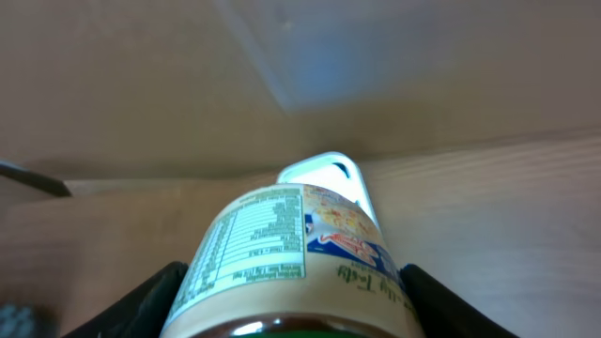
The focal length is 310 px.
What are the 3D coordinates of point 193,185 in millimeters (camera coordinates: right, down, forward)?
(-172, 29, 503)

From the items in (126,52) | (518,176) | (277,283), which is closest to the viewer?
(277,283)

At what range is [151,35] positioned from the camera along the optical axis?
0.249 m

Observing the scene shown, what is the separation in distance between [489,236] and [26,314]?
0.678 meters

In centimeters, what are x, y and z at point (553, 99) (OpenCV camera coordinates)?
(22.7, -6.0, 26.8)

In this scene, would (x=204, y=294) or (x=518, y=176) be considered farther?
(x=518, y=176)

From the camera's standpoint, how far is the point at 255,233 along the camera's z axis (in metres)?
0.078

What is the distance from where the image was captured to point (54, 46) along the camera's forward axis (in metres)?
0.267

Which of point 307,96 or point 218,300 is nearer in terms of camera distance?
point 218,300

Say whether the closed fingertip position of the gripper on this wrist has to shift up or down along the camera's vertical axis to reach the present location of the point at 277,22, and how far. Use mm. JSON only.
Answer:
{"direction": "up", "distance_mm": 142}

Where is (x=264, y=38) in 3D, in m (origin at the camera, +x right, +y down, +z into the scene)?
(-0.026, -0.101, 0.239)

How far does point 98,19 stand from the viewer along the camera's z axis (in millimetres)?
237

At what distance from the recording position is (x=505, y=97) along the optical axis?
27.0cm

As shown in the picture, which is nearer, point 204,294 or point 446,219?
point 204,294

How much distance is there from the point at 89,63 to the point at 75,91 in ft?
0.205

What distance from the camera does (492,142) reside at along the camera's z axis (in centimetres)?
33.8

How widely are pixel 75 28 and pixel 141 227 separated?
346 mm

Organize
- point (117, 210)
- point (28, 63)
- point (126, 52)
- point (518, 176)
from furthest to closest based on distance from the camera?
point (117, 210)
point (518, 176)
point (28, 63)
point (126, 52)

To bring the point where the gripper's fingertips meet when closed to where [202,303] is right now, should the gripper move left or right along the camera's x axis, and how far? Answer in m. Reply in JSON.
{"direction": "left", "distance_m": 0.021}

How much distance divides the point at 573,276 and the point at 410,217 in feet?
0.483

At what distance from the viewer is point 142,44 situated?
10.21 inches

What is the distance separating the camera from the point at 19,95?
0.341 meters

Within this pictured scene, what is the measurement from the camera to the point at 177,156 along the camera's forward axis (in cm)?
44.3

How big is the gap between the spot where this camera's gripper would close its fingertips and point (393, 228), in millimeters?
281

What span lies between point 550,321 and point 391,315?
0.991 ft

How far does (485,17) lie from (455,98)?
0.277 feet

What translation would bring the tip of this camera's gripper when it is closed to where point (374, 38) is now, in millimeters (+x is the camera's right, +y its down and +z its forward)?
(58, -132, 133)
